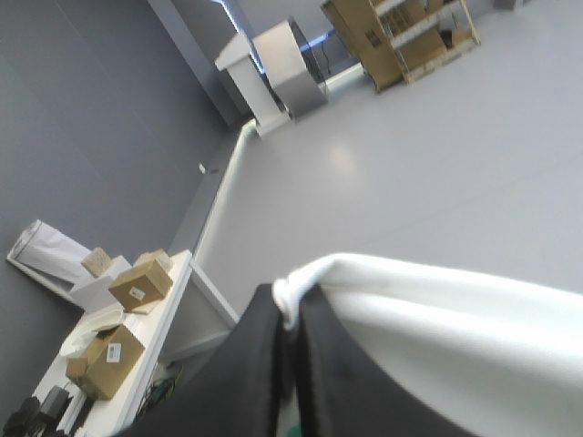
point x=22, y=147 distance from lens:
2.729 m.
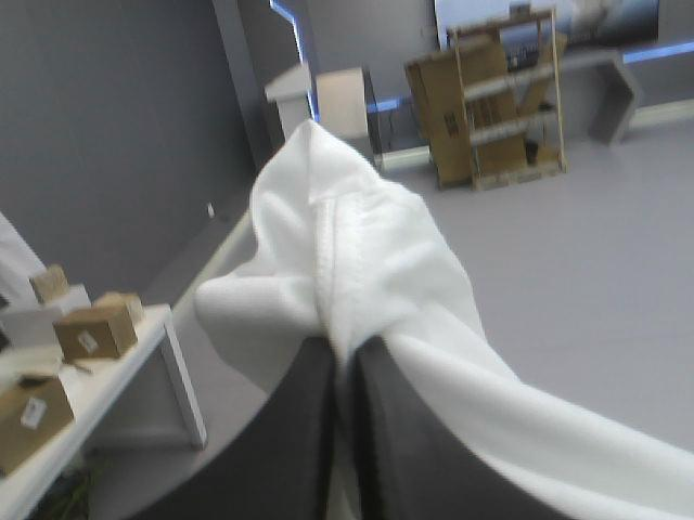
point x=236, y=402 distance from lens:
2.503 m.
